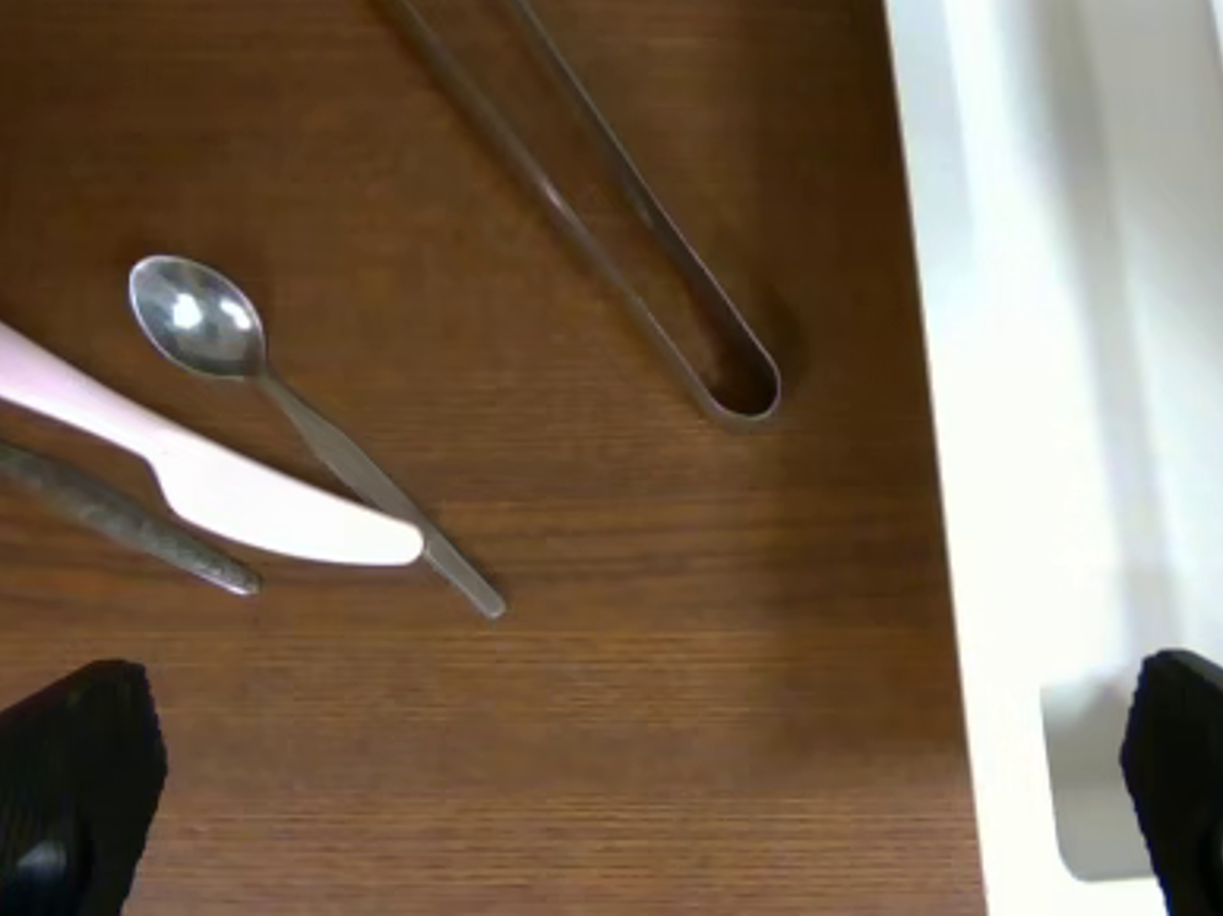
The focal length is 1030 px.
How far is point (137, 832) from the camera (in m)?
0.092
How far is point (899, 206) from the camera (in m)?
0.314
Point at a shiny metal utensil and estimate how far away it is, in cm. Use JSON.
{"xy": [744, 405], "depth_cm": 29.9}
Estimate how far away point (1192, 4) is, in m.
0.286
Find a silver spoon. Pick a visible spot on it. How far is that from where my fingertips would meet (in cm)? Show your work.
Where the fingertips would meet: pixel (640, 714), depth ≈ 9.5 cm
Silver spoon: pixel (194, 314), depth ≈ 28.2 cm
Forward = object depth − fingertip depth = 28.2 − 9.5 = 18.7 cm
Right of the fingertips ≈ -12.5 cm
Down from the fingertips ≈ -4.4 cm
Distance = √(forward² + right² + down²) = √(18.7² + (-12.5)² + (-4.4)²) = 22.9 cm
